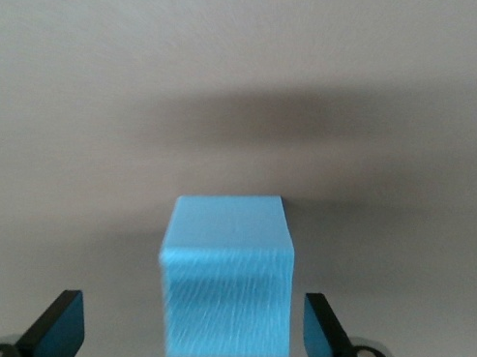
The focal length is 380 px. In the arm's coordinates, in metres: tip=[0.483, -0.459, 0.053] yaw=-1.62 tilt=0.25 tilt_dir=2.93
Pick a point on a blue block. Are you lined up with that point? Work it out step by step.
Blue block: pixel (227, 246)
Where the gripper would land: (196, 289)
Error right in the picture ≈ 0.014 m
Error up in the picture ≈ 0.019 m
Picture right, in the arm's axes = (cos(yaw), sin(yaw)) = (cos(-1.62), sin(-1.62)) = (-0.049, -0.999)
Picture up, in the arm's axes = (-sin(yaw), cos(yaw)) = (0.999, -0.049)
Move = error right × picture right + error up × picture up = 0.014 × (-0.049, -0.999) + 0.019 × (0.999, -0.049) = (0.018, -0.015) m
Target = tip + move = (0.483, -0.459) + (0.018, -0.015) = (0.501, -0.474) m
Distance to move = √(0.018² + (-0.015)²) = 0.023 m
Lined up (within 0.02 m)? 0.023 ≥ 0.02, so no
